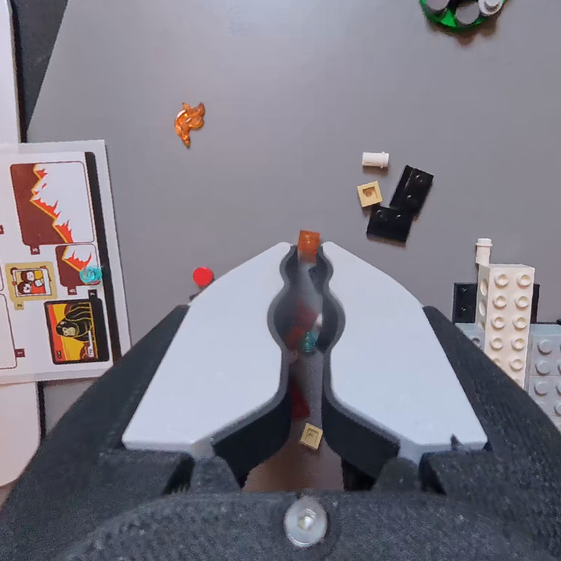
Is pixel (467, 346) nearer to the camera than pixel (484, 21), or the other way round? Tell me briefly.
Measured from the camera, the closer of pixel (484, 21) and pixel (467, 346) is pixel (467, 346).
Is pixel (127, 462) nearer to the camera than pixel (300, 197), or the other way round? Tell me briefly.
Measured from the camera, the closer of pixel (300, 197) and pixel (127, 462) is pixel (127, 462).
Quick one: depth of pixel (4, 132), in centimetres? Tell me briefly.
Pixel (4, 132) sits 15.2 cm from the camera.
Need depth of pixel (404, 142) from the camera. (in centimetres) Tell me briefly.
The estimated depth of pixel (404, 142) from the camera is 13.7 cm.
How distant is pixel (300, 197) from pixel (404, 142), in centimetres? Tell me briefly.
The estimated distance from pixel (300, 197) to pixel (404, 142) is 4.5 cm.
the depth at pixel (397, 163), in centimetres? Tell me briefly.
Looking through the camera, pixel (397, 163) is about 13.9 cm away.
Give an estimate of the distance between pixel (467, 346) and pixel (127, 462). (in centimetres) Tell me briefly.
The distance of pixel (467, 346) from pixel (127, 462) is about 7.2 cm.
